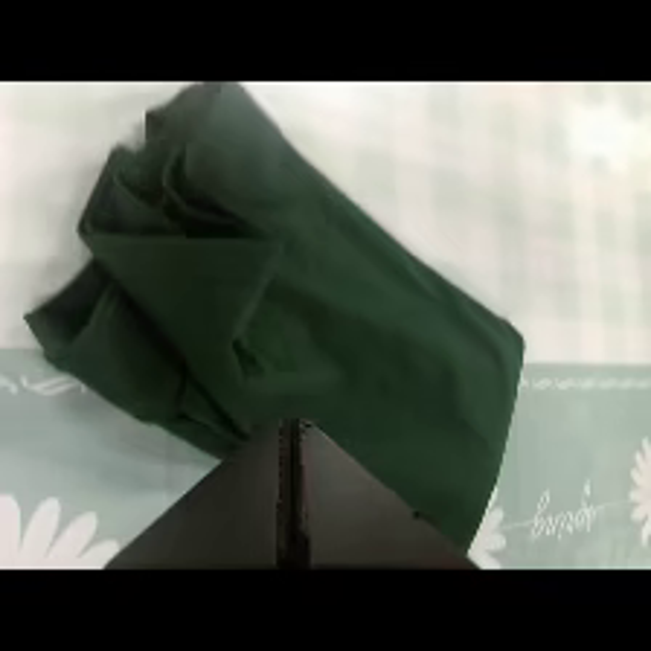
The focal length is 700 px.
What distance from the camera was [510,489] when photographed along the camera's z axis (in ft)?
1.814

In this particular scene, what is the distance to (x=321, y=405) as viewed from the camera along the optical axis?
426 millimetres

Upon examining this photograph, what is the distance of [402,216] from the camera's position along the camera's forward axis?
1.691ft

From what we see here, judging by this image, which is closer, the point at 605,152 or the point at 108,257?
the point at 108,257

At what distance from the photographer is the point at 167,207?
38.0cm

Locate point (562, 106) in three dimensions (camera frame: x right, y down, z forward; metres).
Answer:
(0.247, -0.220, 0.666)

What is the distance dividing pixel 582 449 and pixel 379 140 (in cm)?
32.8

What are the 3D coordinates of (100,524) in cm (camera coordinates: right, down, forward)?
(-10.3, 9.5, 35.3)

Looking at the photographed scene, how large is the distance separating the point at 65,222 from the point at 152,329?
0.072 metres

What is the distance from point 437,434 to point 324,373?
0.337 feet

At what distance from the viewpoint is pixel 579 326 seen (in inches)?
25.11

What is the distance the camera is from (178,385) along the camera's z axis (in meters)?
0.387

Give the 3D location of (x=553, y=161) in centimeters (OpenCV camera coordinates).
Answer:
(23.1, -16.2, 64.5)

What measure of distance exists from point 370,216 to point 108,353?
0.721 feet

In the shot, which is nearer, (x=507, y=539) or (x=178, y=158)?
(x=178, y=158)

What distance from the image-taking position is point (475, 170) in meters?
0.573

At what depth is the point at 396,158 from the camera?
520 mm

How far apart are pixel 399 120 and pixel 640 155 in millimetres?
363

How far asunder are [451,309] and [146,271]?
229mm

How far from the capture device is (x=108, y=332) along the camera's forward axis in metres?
0.362
